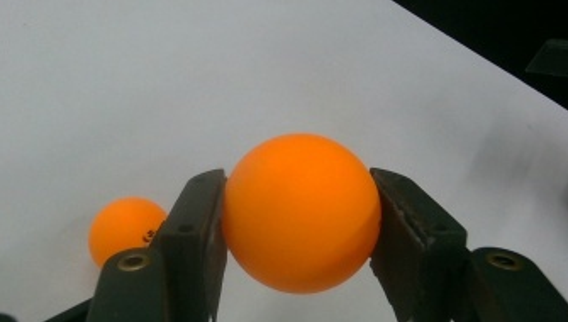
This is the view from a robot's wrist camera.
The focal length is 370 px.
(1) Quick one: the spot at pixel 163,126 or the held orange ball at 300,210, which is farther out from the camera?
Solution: spot at pixel 163,126
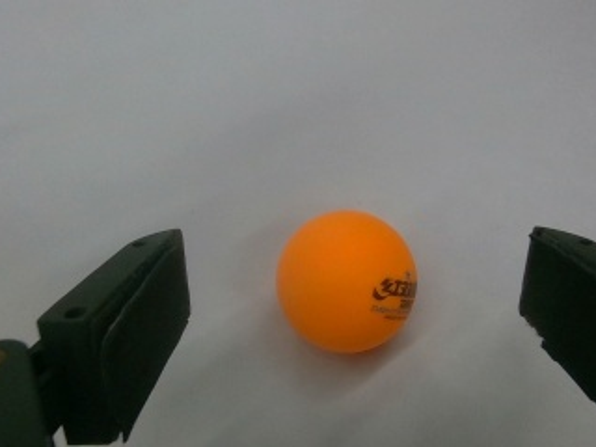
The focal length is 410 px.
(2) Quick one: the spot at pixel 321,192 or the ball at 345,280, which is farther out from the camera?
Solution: spot at pixel 321,192
